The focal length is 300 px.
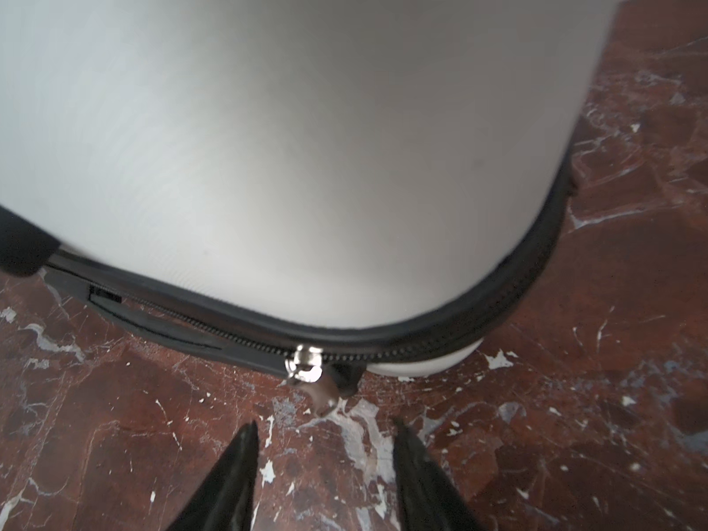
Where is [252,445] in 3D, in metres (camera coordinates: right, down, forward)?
(-0.030, 0.049, 0.083)

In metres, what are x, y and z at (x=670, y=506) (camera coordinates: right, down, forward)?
(0.125, 0.090, 0.134)

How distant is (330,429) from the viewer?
0.173 m

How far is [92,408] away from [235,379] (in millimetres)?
133

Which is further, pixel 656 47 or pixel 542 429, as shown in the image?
pixel 656 47

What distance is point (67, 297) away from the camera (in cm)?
28.2

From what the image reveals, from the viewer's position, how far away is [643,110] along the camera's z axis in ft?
0.703

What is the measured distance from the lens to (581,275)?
179mm

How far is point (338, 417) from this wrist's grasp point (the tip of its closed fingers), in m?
0.087

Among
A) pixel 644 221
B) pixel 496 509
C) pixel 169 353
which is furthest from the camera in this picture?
pixel 169 353

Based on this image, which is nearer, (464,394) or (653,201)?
(464,394)

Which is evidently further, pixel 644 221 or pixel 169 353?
pixel 169 353

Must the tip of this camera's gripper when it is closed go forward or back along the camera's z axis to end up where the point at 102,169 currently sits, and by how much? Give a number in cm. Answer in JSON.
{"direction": "back", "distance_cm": 4.5}

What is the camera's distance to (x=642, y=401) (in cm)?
15.1

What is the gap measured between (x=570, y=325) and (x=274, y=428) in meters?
0.174

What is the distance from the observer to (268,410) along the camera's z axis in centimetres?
18.5

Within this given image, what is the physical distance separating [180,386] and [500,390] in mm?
209

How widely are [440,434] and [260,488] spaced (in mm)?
106

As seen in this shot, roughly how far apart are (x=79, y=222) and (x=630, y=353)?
0.222 m

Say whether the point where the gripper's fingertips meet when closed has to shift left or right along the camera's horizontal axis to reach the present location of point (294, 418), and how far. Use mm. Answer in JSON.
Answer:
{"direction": "left", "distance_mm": 26}

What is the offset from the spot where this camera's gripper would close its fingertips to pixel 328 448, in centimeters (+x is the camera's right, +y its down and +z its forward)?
(-0.4, 4.6, 7.5)

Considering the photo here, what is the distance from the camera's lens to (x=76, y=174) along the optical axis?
5.0cm

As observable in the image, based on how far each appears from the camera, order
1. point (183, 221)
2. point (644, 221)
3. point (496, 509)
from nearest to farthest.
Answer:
point (183, 221), point (496, 509), point (644, 221)

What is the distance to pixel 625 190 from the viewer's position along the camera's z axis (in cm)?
19.4

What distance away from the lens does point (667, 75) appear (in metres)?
0.221

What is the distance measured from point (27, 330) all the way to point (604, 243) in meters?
0.498

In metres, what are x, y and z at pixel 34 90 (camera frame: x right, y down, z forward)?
(-0.050, -0.026, 0.041)
